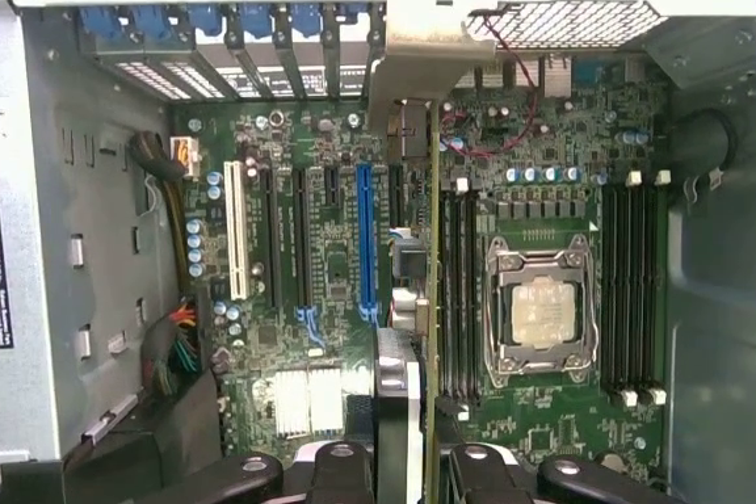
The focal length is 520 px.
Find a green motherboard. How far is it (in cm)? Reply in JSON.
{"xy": [316, 192], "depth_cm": 33.3}
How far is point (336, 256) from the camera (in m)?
0.338
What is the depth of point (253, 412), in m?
0.342
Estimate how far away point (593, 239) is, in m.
0.348
